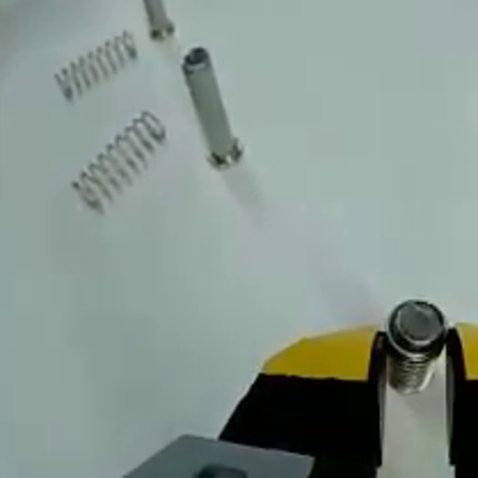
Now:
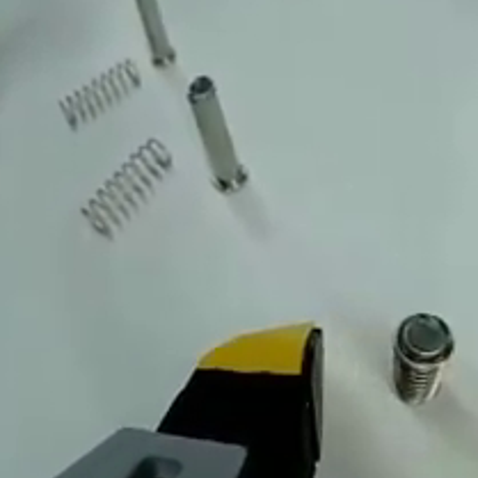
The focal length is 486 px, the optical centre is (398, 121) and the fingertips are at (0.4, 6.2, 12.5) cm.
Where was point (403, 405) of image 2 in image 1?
[397, 396]
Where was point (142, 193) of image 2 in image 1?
[135, 167]
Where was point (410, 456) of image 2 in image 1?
[406, 451]
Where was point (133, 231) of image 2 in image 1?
[124, 206]
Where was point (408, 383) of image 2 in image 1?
[400, 372]
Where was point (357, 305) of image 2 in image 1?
[351, 288]
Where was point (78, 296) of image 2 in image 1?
[68, 272]
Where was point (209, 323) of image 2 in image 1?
[205, 304]
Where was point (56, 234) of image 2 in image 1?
[48, 208]
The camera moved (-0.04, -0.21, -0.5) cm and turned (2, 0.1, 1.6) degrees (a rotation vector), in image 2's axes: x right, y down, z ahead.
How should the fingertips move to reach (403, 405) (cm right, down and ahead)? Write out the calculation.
Match in image 1: (397, 396)
Lens distortion: too large to triangulate
Depth by eye ≈ 14.8 cm
Right of the camera ≈ 0.2 cm
Down from the camera ≈ 9.9 cm
Offset = (right, down, depth) - fingertips = (0.2, 9.9, 14.8) - (0.4, 6.2, 12.5) = (-0.2, 3.7, 2.3) cm
Would the fingertips close on that exact spot? no
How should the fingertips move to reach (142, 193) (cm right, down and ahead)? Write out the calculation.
Match in image 1: (135, 167)
Lens distortion: too large to triangulate
Depth by eye ≈ 20.6 cm
Right of the camera ≈ -12.1 cm
Down from the camera ≈ 3.4 cm
Offset = (right, down, depth) - fingertips = (-12.1, 3.4, 20.6) - (0.4, 6.2, 12.5) = (-12.5, -2.8, 8.1) cm
Would the fingertips close on that exact spot? no
